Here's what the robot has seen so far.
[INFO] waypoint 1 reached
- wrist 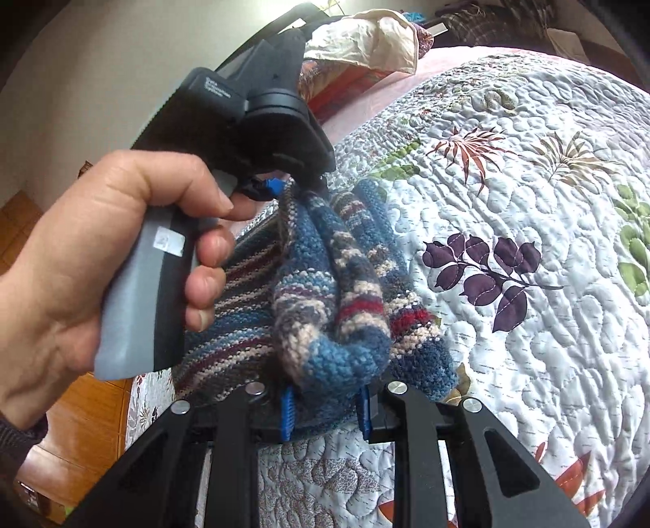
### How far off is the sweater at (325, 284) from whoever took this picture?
roughly 11.4 centimeters

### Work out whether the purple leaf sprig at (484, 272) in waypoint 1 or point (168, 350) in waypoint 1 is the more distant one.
the purple leaf sprig at (484, 272) in waypoint 1

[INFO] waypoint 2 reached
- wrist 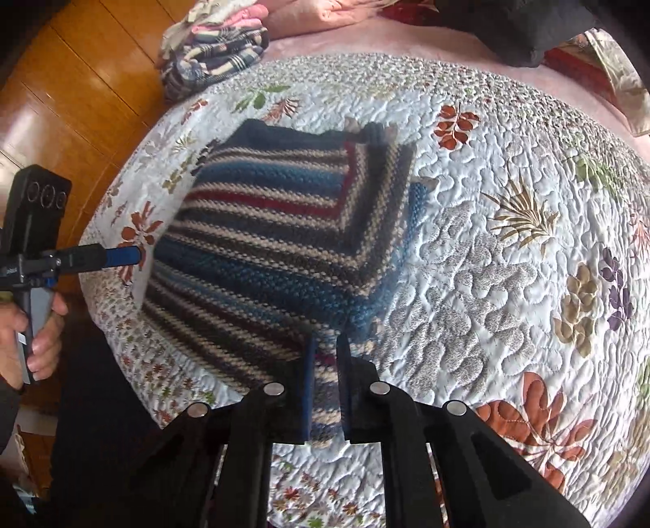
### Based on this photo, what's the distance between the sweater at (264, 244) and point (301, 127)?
roughly 22.4 centimeters

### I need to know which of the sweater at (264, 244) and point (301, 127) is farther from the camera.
point (301, 127)

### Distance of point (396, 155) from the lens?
roughly 18.2 centimeters

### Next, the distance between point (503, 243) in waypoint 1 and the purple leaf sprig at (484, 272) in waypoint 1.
roughly 2.6 centimeters

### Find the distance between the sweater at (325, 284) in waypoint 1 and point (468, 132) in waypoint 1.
roughly 23.5 centimeters

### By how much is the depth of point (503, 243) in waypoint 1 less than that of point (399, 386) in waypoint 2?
4.3 centimeters

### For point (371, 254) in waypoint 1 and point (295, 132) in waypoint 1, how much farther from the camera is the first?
roughly 5.0 centimeters

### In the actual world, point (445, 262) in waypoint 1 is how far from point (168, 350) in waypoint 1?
roughly 17.0 centimeters

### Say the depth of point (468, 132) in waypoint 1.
roughly 20.1 centimeters

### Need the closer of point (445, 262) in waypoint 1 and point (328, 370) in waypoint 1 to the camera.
point (328, 370) in waypoint 1

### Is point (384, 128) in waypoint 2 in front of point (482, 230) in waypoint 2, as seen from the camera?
no

